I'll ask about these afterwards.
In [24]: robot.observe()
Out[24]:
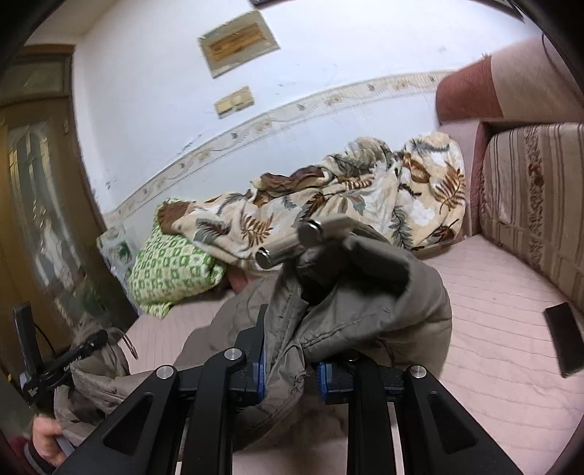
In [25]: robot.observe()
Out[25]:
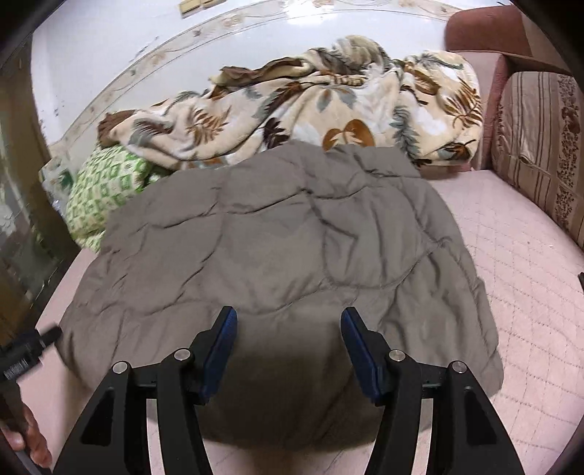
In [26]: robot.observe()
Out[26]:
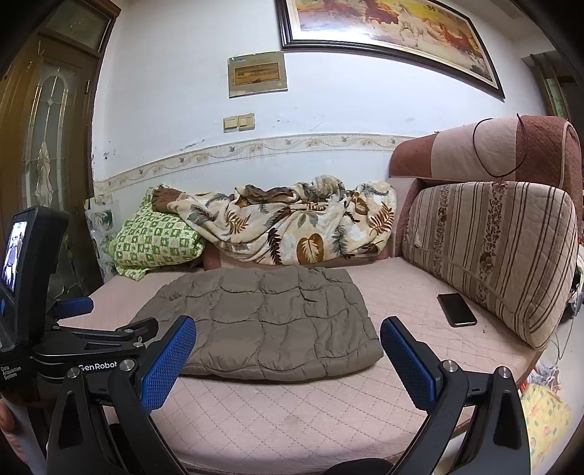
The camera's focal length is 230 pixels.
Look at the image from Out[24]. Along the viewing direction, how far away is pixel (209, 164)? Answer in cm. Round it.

91

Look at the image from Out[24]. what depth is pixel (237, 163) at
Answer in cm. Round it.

89

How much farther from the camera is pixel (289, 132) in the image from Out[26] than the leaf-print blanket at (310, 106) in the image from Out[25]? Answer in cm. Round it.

68

